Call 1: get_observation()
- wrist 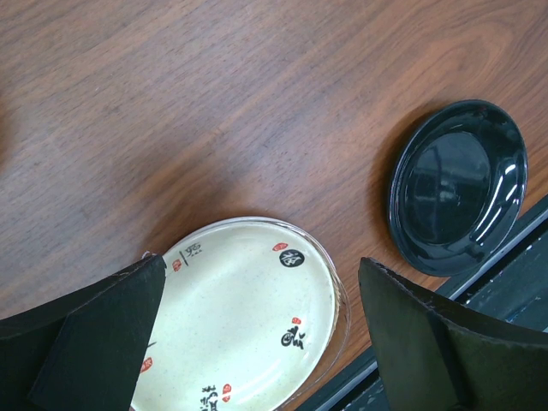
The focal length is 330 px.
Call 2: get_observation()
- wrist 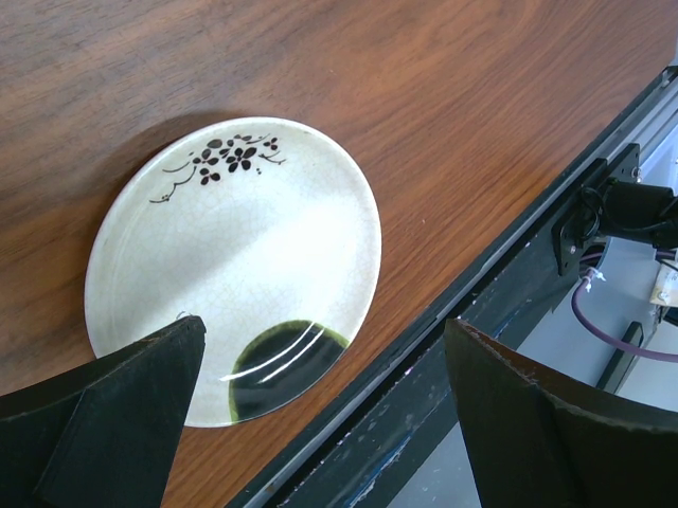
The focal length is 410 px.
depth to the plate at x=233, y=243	19.1 cm.
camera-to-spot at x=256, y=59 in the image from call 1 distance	21.8 cm.
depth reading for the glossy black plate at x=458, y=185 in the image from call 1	29.3 cm.
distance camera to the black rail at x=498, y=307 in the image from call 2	39.4 cm.
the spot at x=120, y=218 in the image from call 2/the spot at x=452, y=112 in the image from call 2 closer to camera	The spot at x=120, y=218 in the image from call 2.
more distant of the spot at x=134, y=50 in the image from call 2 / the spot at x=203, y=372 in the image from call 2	The spot at x=203, y=372 in the image from call 2.
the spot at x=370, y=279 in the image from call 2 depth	24.3 cm.
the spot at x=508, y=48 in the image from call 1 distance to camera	28.5 cm.
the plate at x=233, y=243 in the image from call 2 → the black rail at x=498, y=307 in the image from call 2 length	28.9 cm.
